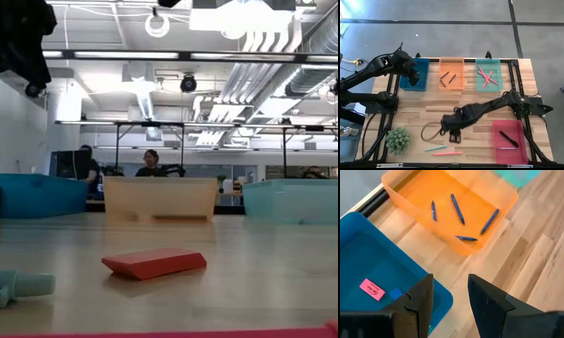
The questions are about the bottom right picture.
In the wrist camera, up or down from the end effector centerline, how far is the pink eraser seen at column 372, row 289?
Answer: Looks like 4.4 inches down.
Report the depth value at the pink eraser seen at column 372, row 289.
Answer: Estimated at 11.8 inches.
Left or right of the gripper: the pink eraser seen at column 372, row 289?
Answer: Easy: left.
